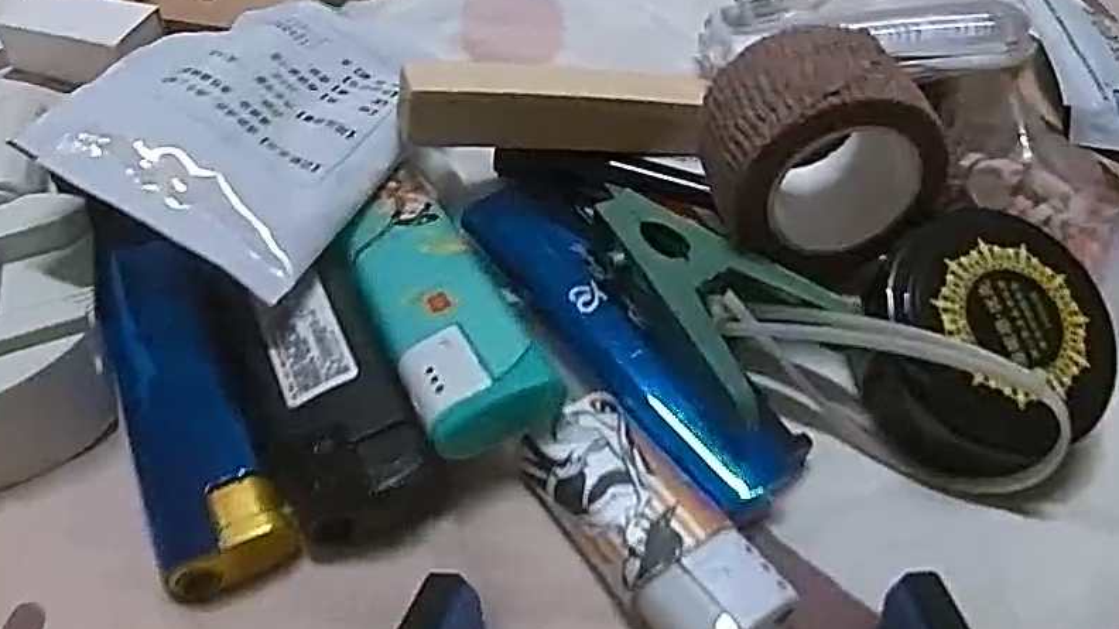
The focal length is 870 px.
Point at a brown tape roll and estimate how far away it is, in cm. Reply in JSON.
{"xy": [821, 151], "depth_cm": 14.1}
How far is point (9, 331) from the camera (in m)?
0.122
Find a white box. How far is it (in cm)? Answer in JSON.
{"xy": [60, 37], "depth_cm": 18.4}
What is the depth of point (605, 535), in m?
0.123
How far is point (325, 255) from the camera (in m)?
0.152
